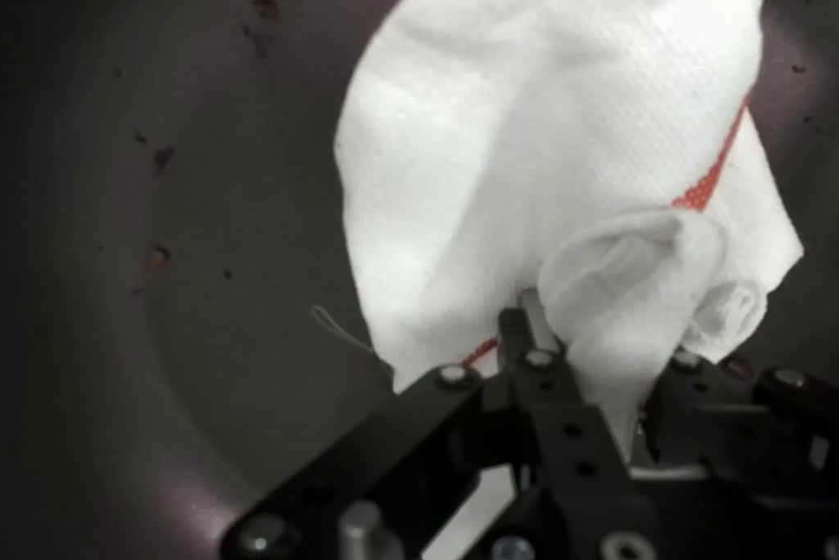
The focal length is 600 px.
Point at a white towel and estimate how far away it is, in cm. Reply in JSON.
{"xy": [545, 137], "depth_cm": 14.7}
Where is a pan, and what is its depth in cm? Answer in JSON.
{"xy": [253, 364], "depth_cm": 20.3}
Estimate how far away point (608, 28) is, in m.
0.132
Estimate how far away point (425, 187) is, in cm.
15.6
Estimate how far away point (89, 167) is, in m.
0.165
